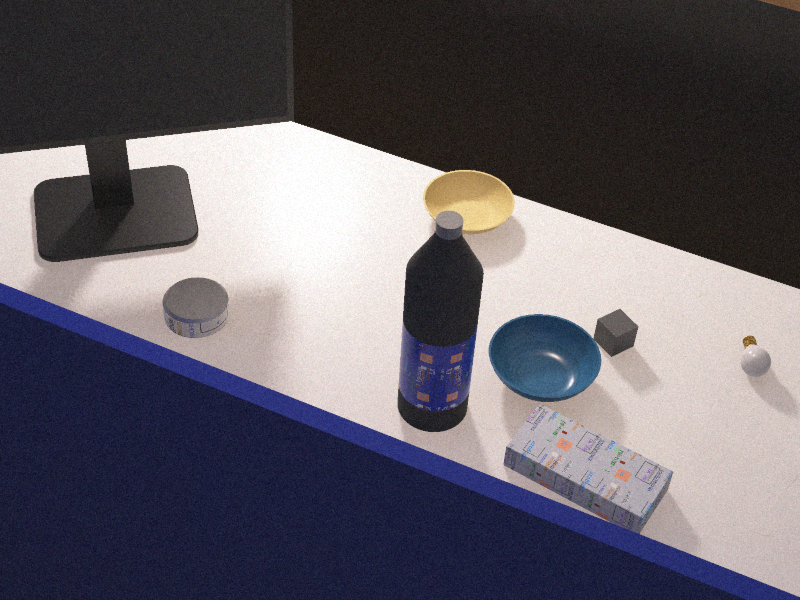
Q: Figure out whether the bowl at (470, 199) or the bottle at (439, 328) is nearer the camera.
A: Looking at the bottle at (439, 328) and the bowl at (470, 199), the camera sits closer to the bottle.
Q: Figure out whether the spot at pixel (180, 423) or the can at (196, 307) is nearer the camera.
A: Looking at the can at (196, 307) and the spot at pixel (180, 423), the camera sits closer to the spot at pixel (180, 423).
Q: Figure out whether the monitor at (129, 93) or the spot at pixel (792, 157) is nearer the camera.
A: Looking at the spot at pixel (792, 157) and the monitor at (129, 93), the camera sits closer to the monitor at (129, 93).
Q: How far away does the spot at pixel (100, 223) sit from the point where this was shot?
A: The spot at pixel (100, 223) appears at a camera distance of 1.85 metres.
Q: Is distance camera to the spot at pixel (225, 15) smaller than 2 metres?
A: yes
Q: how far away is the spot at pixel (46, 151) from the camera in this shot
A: The spot at pixel (46, 151) has a depth from the camera of 1.97 metres.
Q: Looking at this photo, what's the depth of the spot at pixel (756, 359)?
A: The range from the camera to the spot at pixel (756, 359) is 1.69 metres.
